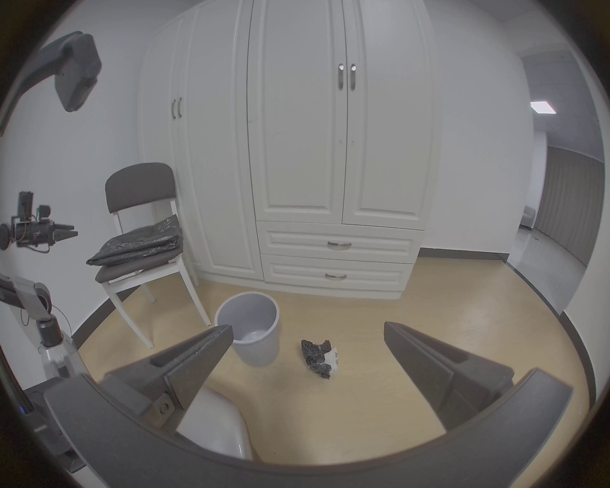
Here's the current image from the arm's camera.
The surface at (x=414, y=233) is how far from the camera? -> 67.1 cm
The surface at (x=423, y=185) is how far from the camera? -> 57.1 cm
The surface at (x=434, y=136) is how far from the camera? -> 47.0 cm
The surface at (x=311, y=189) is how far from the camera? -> 66.0 cm
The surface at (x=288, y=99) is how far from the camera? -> 50.2 cm
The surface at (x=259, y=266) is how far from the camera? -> 88.5 cm
